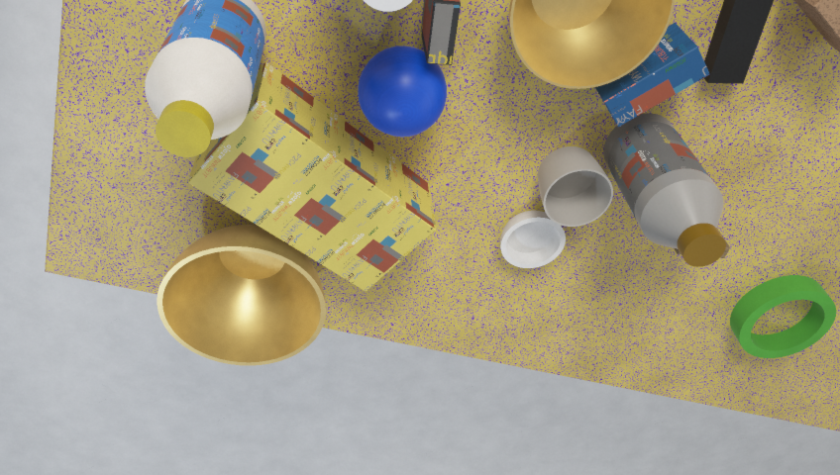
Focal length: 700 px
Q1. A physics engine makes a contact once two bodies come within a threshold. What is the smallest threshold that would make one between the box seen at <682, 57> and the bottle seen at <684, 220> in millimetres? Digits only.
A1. 29

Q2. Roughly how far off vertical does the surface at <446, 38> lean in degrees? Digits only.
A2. 90

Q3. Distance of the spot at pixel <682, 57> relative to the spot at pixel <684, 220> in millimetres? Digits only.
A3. 118

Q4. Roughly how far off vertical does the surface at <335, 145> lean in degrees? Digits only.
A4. 0

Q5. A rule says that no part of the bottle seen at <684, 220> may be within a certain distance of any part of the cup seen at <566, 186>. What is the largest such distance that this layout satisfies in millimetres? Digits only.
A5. 5

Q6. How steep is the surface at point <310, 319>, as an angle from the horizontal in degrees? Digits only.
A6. 76

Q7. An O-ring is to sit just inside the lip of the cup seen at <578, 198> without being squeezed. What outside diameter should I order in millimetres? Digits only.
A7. 56

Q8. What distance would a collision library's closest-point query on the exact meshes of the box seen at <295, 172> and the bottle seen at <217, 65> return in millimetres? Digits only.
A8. 7

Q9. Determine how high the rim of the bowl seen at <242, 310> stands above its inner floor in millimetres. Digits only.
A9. 73

